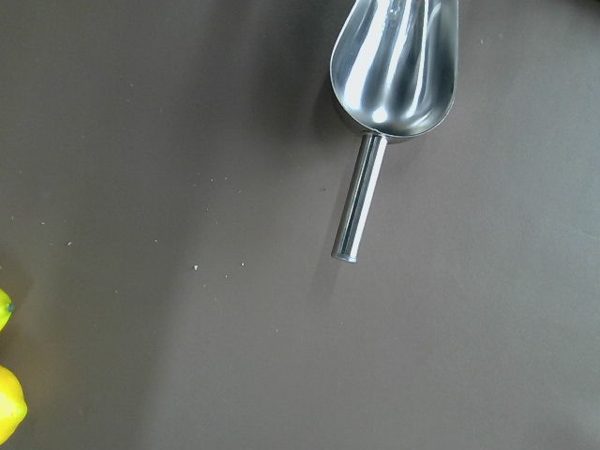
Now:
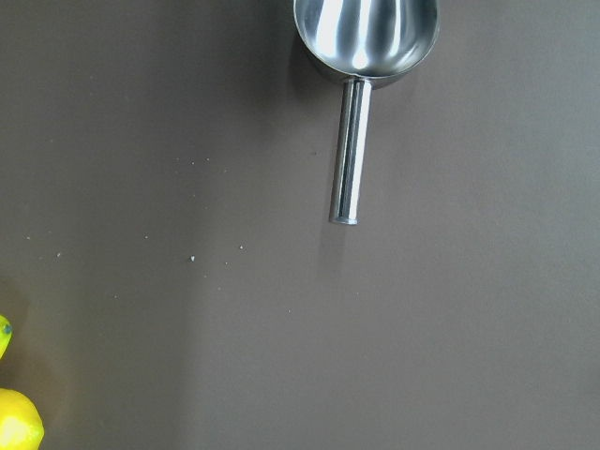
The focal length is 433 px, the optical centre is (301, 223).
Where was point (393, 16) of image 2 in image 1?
[415, 80]
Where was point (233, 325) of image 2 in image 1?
[223, 335]
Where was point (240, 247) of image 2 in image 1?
[241, 263]
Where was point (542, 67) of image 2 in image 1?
[534, 148]
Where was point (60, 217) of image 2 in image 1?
[77, 209]
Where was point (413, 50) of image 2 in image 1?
[428, 115]
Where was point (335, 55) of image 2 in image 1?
[358, 108]
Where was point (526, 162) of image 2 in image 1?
[508, 229]
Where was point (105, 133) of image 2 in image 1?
[135, 138]
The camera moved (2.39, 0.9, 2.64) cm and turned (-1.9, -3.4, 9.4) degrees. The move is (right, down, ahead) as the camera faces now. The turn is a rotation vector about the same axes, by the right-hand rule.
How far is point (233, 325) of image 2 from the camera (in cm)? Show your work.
Match in image 1: (223, 335)
Lens distortion: small
With the camera's turn undone = (223, 335) rotated by (1.9, 3.4, -9.4) degrees = (267, 328)
Parallax in x = 267 - 233 = 34 px
Pixels from centre = 267 - 301 = -34 px
Depth = (focal length * move right - pixels from centre * move ahead) / parallax = (433 * 2.39 - (-34) * 2.64) / 34 = (1034.87 - (-89.76)) / 34 = 1124.63 / 34 = 33.1 cm
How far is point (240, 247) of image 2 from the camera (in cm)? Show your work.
Match in image 1: (241, 263)
Lens distortion: small
With the camera's turn undone = (241, 263) rotated by (1.9, 3.4, -9.4) degrees = (273, 256)
Parallax in x = 273 - 240 = 33 px
Pixels from centre = 273 - 301 = -28 px
Depth = (focal length * move right - pixels from centre * move ahead) / parallax = (433 * 2.39 - (-28) * 2.64) / 33 = (1034.87 - (-73.92)) / 33 = 1108.79 / 33 = 33.6 cm
